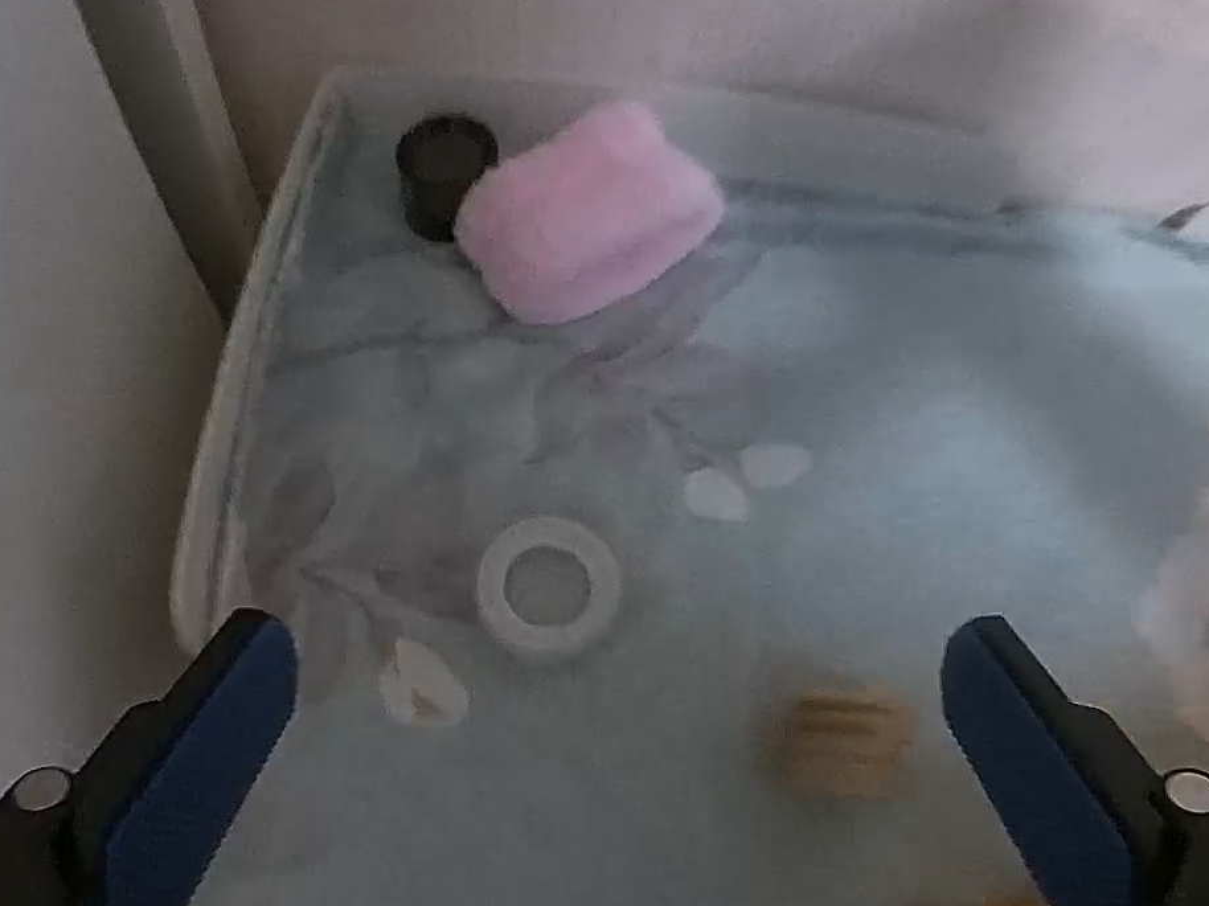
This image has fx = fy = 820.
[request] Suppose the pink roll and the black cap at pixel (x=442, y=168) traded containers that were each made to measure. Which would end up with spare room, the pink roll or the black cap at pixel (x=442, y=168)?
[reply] The black cap
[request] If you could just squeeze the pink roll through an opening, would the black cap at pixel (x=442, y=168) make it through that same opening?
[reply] Yes
